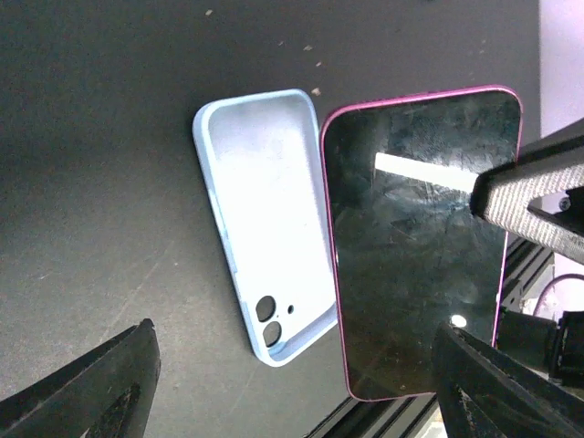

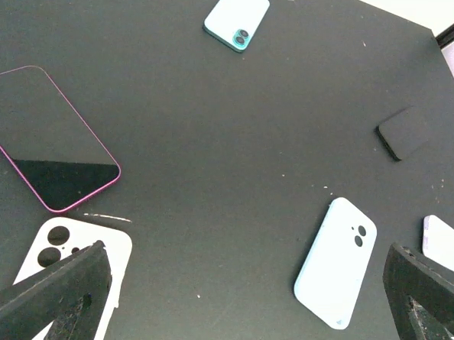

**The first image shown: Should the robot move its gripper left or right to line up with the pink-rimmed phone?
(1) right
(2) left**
(1) right

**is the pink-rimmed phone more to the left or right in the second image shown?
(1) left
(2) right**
(1) left

